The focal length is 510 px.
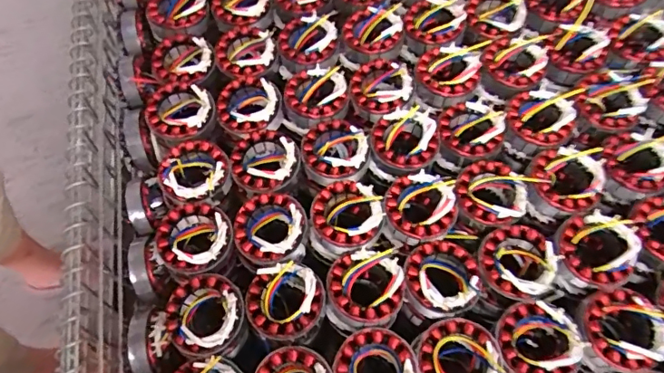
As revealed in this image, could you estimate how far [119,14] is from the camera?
2.587 feet

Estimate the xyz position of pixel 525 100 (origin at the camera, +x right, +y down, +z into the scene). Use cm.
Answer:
(25.4, -11.4, 66.5)

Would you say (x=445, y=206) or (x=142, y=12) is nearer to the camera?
(x=445, y=206)

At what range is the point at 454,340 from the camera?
0.570m

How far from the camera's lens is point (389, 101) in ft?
2.164

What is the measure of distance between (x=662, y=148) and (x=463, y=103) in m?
0.239

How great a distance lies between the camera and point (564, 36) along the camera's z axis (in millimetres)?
690

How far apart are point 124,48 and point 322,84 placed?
0.309 meters

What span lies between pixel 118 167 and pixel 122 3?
299 mm

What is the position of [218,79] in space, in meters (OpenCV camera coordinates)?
(-0.164, -0.155, 0.729)

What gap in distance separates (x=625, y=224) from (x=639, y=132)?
0.465 ft

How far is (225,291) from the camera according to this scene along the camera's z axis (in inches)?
22.01

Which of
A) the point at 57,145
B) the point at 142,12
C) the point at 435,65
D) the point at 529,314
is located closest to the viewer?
the point at 529,314

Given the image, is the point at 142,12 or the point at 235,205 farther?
the point at 142,12

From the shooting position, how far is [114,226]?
0.636m

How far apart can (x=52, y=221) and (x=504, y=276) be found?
3.167ft

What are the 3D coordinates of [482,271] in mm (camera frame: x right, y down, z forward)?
(172, 97, 580)

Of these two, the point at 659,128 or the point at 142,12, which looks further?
the point at 142,12

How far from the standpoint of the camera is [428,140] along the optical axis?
2.058 ft

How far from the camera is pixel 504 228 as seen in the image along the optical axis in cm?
59.5

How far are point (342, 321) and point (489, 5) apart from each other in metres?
0.497

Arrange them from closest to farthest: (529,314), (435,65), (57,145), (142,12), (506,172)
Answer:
1. (529,314)
2. (506,172)
3. (435,65)
4. (142,12)
5. (57,145)

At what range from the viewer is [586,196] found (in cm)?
59.1
